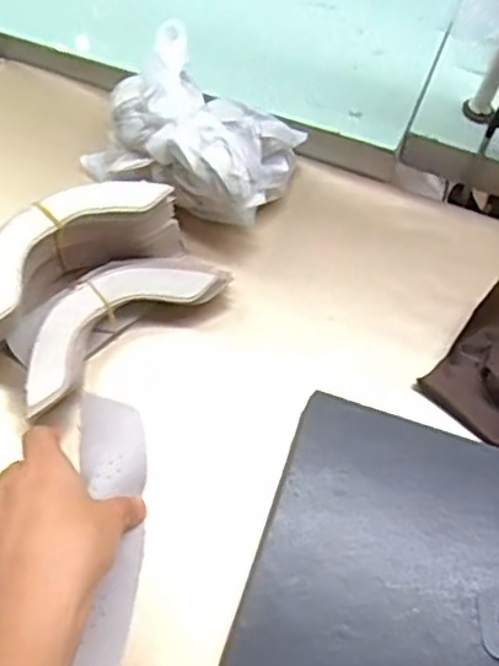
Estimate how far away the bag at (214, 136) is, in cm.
57.2
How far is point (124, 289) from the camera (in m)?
0.474
